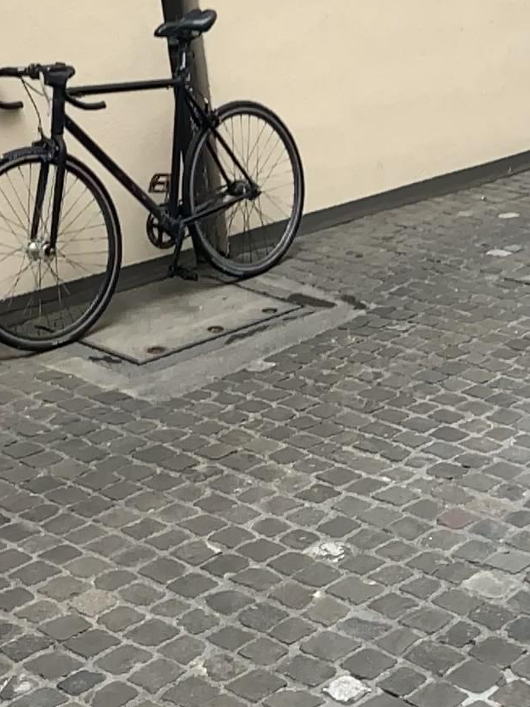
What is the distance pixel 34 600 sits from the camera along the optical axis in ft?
10.1

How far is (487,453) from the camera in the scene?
3690 mm

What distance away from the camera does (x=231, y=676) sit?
274 centimetres

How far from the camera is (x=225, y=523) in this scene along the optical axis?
3.39m

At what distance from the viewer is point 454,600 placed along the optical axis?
2973 mm

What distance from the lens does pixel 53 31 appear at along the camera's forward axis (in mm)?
4854

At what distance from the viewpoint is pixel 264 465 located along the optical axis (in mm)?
3707

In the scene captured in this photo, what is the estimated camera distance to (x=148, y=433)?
395 centimetres
